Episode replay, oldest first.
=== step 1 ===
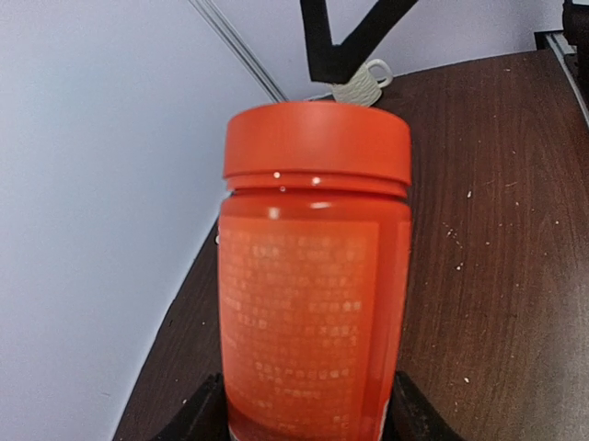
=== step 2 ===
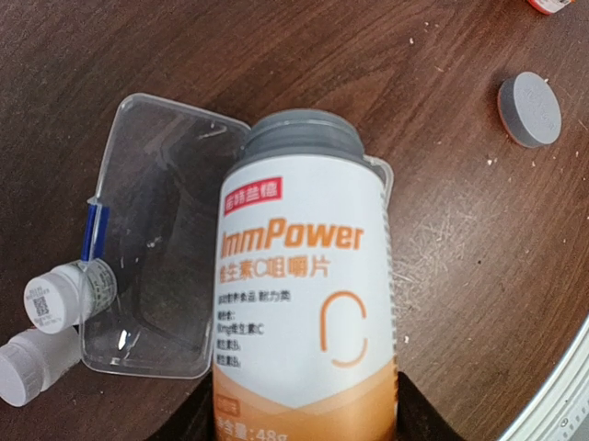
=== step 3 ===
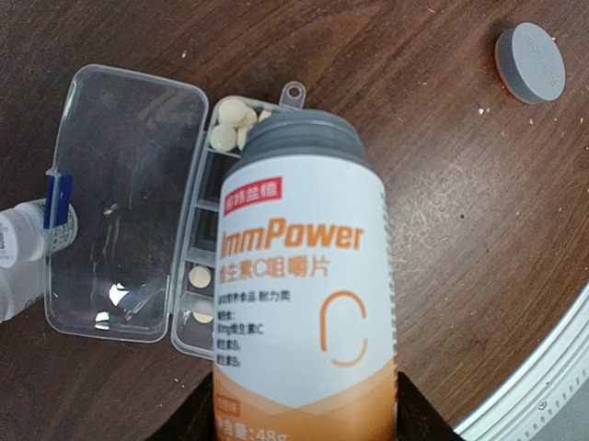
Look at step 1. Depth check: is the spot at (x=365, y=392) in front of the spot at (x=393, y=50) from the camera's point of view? yes
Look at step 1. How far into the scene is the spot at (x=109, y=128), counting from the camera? Its depth is about 51.7 cm.
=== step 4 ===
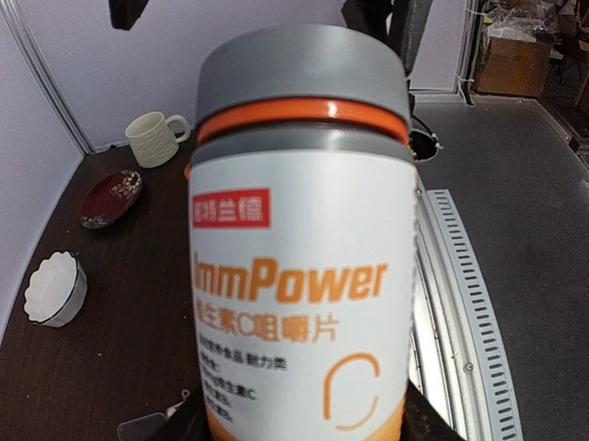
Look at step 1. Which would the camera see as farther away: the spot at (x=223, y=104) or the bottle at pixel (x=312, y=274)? I think the spot at (x=223, y=104).
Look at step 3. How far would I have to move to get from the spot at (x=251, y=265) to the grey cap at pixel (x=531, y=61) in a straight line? Roughly 19.3 cm in a straight line.
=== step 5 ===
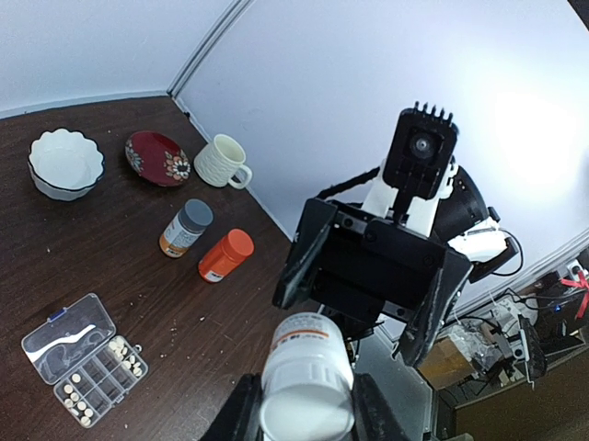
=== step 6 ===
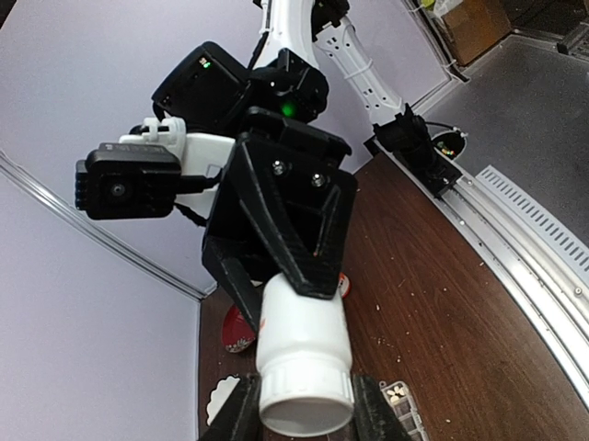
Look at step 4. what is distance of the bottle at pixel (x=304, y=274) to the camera The depth is 4.7 cm.
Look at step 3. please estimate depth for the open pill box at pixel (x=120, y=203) It's about 14.4 cm away.
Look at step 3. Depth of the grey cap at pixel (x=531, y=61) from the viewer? Close to 13.1 cm.
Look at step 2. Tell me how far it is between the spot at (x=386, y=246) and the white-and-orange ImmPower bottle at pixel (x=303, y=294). I'd say 2.7 cm.
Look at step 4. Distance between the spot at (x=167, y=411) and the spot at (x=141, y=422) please Straight line: 4.2 cm.
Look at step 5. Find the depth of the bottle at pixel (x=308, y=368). Approximately 8.7 cm.
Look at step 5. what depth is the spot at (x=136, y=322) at The spot at (x=136, y=322) sits about 40.0 cm away.
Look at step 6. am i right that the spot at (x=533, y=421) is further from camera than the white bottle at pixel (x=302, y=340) yes
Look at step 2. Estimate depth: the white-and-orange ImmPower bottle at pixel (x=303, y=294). Estimated at 6.4 cm.
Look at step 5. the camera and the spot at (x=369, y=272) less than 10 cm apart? no
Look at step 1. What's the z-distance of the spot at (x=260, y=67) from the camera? Close to 80.1 cm.
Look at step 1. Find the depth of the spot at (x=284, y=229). It's 6.2 cm away.
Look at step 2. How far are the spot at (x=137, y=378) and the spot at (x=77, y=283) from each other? Straight line: 7.5 cm.
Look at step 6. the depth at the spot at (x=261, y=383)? The spot at (x=261, y=383) sits about 8.4 cm away.
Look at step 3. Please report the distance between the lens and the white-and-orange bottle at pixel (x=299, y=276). Estimated at 6.5 cm.
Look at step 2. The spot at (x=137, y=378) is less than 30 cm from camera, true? yes
